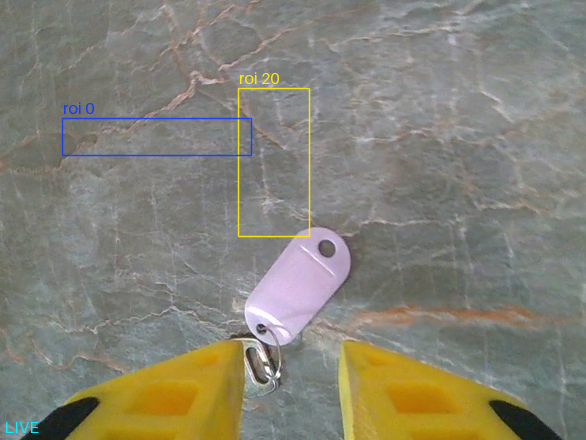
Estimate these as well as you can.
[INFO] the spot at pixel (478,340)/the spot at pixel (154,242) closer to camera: the spot at pixel (478,340)
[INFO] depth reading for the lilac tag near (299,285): 12.7 cm
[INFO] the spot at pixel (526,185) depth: 10.4 cm
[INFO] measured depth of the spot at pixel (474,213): 10.9 cm
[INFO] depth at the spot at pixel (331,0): 11.7 cm
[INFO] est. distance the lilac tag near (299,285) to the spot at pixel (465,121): 7.1 cm
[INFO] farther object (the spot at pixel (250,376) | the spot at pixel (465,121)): the spot at pixel (250,376)
